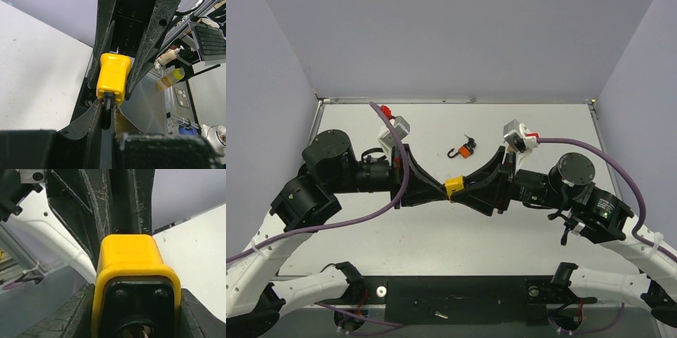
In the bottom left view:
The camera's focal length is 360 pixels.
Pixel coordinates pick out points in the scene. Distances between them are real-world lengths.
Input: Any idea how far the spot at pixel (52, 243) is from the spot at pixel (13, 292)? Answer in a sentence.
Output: My estimate is 42.0cm.
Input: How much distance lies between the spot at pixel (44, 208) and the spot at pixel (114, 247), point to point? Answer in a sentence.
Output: My estimate is 41.1cm.
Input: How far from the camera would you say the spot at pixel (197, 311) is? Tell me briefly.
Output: Depth: 11.1cm.
